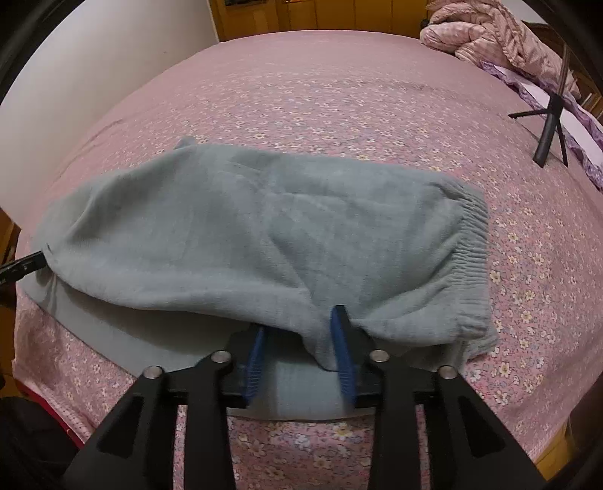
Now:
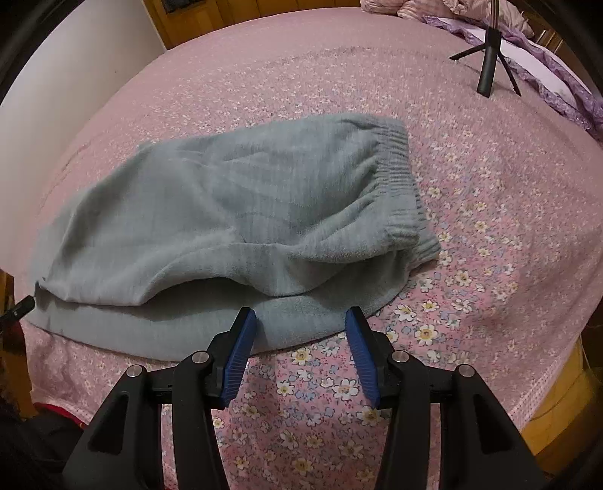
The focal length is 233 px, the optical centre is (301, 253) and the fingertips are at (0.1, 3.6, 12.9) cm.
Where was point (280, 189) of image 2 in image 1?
[356, 254]
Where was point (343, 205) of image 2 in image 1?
[417, 284]
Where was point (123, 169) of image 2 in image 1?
[159, 164]
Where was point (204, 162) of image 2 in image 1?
[260, 185]
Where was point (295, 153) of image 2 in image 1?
[378, 214]
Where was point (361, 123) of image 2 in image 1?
[449, 190]
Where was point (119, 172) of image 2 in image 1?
[153, 166]
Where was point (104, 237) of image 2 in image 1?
[122, 237]
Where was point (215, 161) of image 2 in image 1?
[274, 187]
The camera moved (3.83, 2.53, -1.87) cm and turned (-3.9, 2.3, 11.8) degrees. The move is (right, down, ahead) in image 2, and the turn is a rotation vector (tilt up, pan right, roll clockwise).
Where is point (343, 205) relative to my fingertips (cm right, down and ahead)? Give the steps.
In image 1: (417, 284)
Lens distortion: too large to triangulate
Depth ≈ 12.9 cm
Right of the camera = (x - centre x) * depth / focal length = (343 - 301) * 12.9 / 233 = 2.3 cm
Down from the camera = (y - centre y) * depth / focal length = (205 - 253) * 12.9 / 233 = -2.7 cm
Offset = (right, down, depth) - fingertips = (2.3, -2.7, 12.9) - (0.1, 3.6, 12.9) = (2.2, -6.3, 0.0) cm
Would closing now pinch that exact spot? no
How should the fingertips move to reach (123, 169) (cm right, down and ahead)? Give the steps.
In image 1: (159, 164)
Lens distortion: too large to triangulate
Depth ≈ 16.2 cm
Right of the camera ≈ -16.9 cm
Down from the camera ≈ -7.9 cm
Offset = (right, down, depth) - fingertips = (-16.9, -7.9, 16.2) - (0.1, 3.6, 12.9) = (-17.0, -11.5, 3.3) cm
Would closing now pinch that exact spot? no
